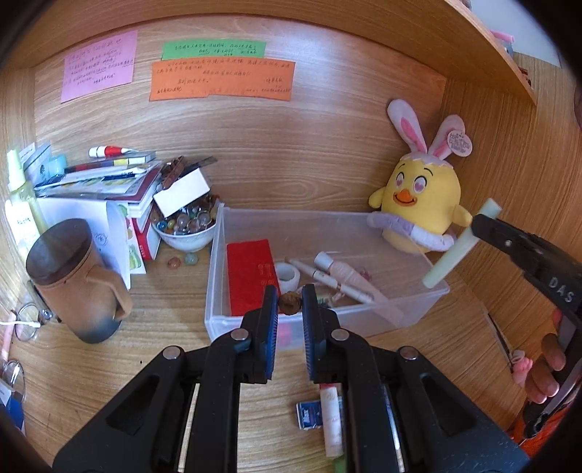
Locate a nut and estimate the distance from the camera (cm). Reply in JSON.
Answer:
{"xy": [290, 300], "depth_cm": 12.4}

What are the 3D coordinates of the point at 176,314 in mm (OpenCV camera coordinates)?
(-132, 91, 222)

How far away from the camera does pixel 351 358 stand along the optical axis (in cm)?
6.1

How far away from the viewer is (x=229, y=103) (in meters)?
0.270

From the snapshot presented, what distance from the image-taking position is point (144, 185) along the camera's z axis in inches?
8.90

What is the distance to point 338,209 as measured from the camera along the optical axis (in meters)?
0.431

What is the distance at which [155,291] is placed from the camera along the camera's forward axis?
0.788 ft

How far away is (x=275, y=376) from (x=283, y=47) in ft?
1.326

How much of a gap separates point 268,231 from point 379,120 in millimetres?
277

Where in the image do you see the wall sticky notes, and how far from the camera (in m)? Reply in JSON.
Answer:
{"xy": [221, 80], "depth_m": 0.244}

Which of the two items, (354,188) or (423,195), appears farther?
(354,188)

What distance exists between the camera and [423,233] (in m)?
0.290

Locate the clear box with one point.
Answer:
[434,293]

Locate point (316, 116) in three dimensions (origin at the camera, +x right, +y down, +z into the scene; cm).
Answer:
(3.9, -18.5, 31.3)

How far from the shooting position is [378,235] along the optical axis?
1.127 feet

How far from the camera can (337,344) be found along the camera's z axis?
6.9cm

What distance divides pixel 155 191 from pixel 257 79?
209 millimetres

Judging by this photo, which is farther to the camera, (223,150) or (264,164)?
(264,164)

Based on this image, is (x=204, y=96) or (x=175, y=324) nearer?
(x=175, y=324)

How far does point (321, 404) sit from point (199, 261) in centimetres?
23.7
